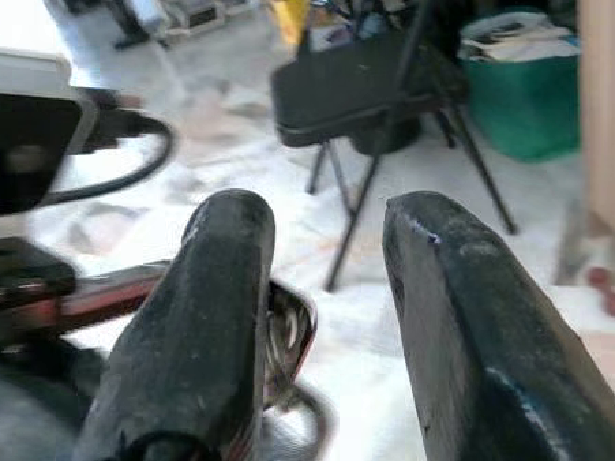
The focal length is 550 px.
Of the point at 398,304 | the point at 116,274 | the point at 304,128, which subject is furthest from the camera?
the point at 304,128

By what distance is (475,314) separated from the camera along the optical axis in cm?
6.2

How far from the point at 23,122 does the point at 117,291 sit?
0.173 ft

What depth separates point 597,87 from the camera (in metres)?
0.84

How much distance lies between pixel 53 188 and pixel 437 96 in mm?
841

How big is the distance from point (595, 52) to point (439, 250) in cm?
90.2

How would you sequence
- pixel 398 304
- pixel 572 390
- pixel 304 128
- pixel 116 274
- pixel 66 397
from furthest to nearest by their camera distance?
pixel 304 128 > pixel 116 274 > pixel 66 397 > pixel 398 304 > pixel 572 390

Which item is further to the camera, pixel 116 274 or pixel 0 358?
pixel 116 274

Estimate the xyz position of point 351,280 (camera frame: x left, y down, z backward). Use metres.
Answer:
(-0.086, 0.099, -1.088)

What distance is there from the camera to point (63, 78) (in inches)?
5.62

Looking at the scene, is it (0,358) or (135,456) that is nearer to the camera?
(135,456)

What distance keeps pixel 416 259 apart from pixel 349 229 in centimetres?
94.4

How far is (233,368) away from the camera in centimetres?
6.0

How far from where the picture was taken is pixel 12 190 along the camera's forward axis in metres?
0.15

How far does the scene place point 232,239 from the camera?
74 millimetres

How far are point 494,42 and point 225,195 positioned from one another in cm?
125.9

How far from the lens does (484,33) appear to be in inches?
49.33

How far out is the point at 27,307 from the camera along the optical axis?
0.14 metres

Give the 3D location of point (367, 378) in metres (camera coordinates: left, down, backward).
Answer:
(-0.101, 0.250, -0.930)

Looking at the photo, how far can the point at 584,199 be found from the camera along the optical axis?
1030 mm

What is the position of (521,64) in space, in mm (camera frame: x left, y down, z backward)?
(-427, -331, -1070)

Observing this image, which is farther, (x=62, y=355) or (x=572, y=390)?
(x=62, y=355)

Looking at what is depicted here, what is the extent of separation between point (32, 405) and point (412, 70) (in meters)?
0.92
